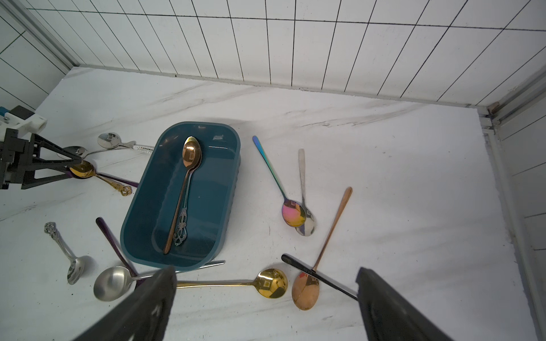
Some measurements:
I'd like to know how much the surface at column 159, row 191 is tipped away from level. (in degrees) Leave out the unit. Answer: 79
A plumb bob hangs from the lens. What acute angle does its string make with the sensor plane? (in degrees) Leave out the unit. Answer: 64
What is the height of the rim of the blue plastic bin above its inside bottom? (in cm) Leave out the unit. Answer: 6.2
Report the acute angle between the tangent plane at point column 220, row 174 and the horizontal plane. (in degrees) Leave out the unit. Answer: 1
